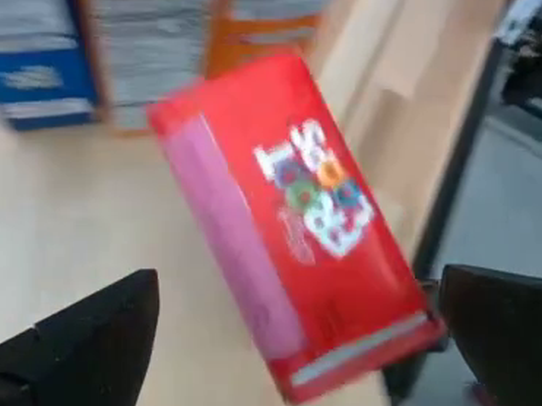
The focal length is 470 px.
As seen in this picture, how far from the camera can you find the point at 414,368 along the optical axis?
1.109 ft

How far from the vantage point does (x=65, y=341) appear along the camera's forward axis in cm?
7.0

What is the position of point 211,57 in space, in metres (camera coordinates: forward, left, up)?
(0.182, 0.023, 0.056)

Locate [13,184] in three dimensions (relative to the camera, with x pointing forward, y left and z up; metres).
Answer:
(0.210, 0.117, 0.008)

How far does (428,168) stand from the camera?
43.2 centimetres

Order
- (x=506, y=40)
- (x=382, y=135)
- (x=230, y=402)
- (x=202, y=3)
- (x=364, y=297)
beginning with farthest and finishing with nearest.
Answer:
(x=506, y=40), (x=382, y=135), (x=230, y=402), (x=202, y=3), (x=364, y=297)

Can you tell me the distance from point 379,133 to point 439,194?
0.077 metres

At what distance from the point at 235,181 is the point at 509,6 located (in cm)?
54.7

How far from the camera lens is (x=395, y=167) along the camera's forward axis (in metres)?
0.423

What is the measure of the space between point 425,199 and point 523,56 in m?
0.414

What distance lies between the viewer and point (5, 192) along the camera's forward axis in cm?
20.8

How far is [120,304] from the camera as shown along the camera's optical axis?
85 mm

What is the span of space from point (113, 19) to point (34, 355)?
11.5cm

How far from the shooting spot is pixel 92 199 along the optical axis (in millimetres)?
217

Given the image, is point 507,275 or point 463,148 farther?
point 463,148

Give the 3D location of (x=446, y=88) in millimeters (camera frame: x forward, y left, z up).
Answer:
(482, -176, 115)

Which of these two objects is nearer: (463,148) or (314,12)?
(314,12)

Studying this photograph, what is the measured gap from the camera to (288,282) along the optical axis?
0.113 metres

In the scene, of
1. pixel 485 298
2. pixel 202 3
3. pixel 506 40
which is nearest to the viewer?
pixel 485 298

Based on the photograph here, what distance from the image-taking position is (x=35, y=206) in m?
0.210

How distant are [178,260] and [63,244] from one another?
5.2 cm

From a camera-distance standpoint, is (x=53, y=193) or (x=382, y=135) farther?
(x=382, y=135)

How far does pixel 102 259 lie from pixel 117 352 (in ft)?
0.449
